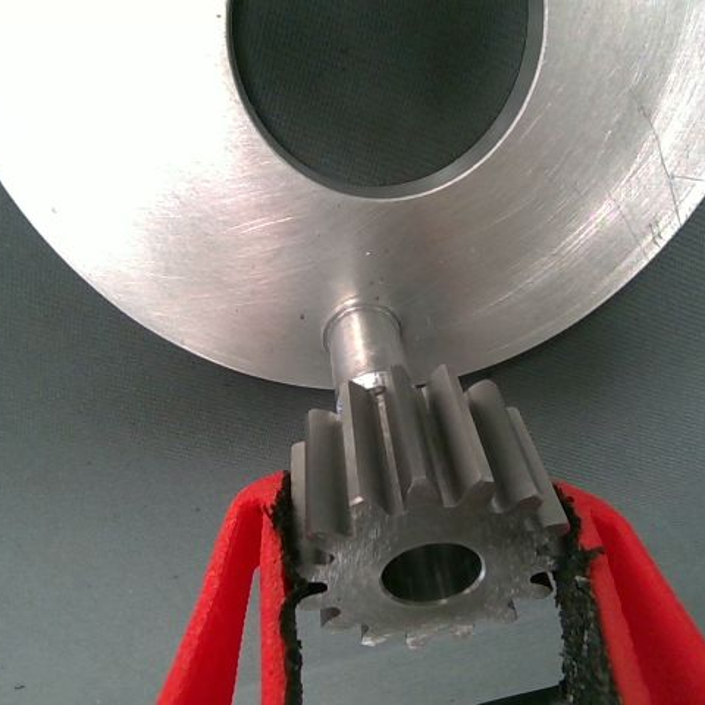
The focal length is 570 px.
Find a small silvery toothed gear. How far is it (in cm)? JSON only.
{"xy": [432, 520], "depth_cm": 7.4}
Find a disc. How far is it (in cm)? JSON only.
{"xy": [109, 116], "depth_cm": 9.0}
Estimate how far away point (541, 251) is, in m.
0.111
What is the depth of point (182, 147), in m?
0.094
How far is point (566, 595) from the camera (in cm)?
8.2
